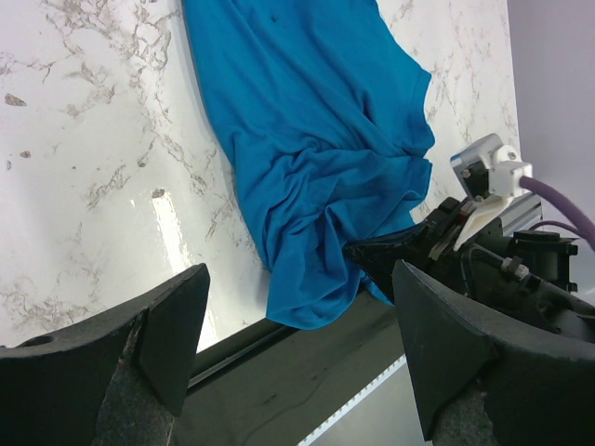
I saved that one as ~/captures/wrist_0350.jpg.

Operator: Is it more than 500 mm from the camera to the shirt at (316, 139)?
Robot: No.
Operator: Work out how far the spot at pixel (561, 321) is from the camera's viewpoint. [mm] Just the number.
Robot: 211
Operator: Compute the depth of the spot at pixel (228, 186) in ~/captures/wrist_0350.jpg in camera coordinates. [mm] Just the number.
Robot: 322
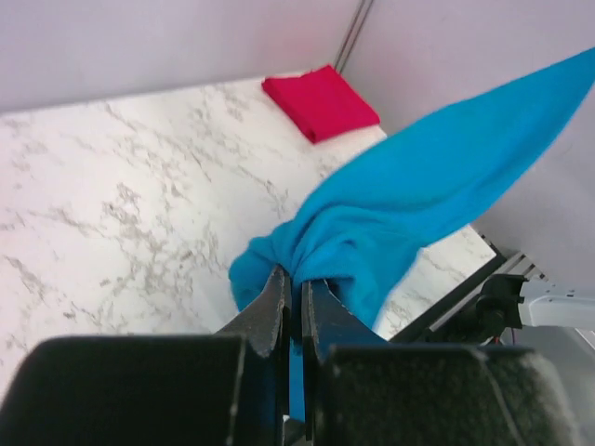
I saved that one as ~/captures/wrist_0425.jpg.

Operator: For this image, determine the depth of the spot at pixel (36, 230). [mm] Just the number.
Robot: 559
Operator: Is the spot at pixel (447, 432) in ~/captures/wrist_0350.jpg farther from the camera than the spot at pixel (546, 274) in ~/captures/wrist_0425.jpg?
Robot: No.
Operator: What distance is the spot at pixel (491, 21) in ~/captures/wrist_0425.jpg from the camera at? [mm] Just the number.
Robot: 764
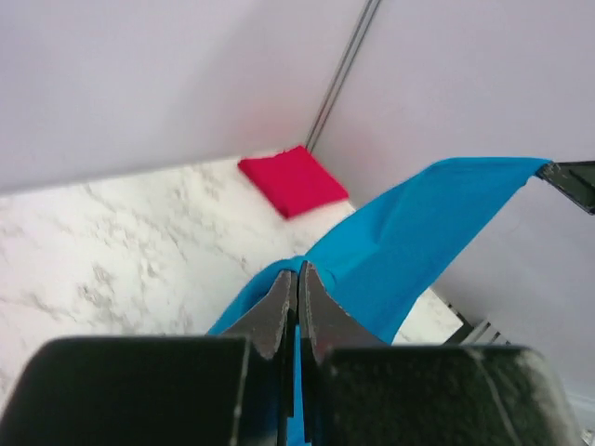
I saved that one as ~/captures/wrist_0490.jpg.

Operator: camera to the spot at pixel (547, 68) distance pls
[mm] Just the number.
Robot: 707
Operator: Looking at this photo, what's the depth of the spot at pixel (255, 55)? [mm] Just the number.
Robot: 826
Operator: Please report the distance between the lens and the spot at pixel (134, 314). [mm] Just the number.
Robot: 623
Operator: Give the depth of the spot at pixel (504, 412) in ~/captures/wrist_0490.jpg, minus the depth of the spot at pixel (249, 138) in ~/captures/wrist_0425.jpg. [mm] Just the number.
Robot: -784
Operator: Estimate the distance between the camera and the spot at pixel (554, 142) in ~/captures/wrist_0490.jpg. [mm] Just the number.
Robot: 728
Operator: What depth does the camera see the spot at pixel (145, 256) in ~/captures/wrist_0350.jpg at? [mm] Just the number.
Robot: 281
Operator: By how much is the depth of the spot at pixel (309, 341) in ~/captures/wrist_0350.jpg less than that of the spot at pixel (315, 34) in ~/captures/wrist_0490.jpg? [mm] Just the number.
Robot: 507
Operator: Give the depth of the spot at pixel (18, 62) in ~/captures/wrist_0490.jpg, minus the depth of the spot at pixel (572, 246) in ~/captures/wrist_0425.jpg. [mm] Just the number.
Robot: -231
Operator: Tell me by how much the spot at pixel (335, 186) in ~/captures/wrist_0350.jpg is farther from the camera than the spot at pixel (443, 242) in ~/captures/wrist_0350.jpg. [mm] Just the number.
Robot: 99
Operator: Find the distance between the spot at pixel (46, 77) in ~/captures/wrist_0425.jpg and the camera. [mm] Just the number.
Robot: 655
